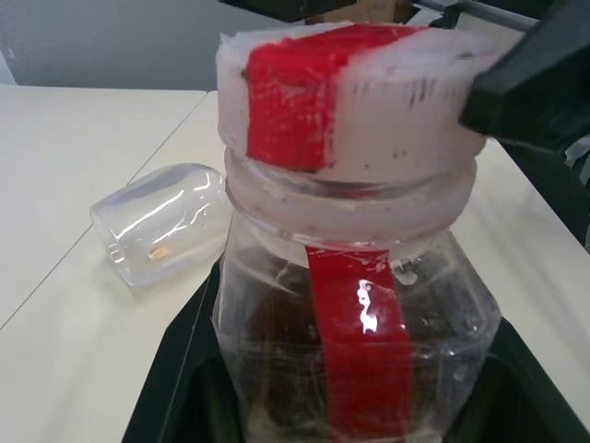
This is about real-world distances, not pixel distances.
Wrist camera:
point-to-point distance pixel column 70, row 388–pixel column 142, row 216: 10.4cm.
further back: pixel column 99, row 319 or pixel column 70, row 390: Pixel column 99, row 319.
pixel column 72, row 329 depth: 22.6cm.
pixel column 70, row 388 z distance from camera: 19.5cm.
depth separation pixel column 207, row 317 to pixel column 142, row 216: 16.7cm.
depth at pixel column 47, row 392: 19.3cm.
